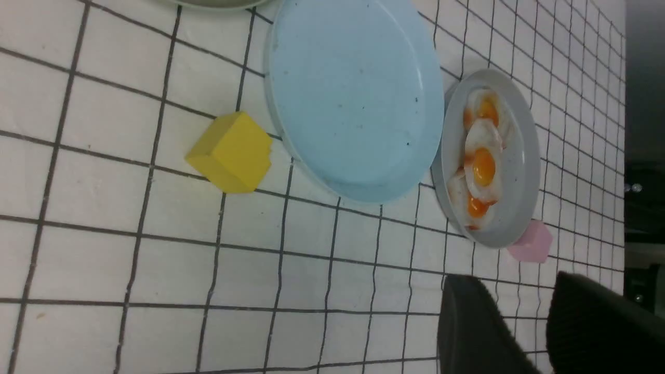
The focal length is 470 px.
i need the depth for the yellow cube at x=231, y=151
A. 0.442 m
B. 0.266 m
B
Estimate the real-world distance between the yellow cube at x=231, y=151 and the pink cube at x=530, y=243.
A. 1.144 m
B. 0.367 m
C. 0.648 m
B
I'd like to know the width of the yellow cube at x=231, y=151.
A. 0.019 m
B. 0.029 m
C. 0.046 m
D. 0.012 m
C
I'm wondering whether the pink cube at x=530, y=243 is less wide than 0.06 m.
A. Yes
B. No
A
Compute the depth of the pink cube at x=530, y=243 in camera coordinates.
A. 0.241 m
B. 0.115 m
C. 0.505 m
C
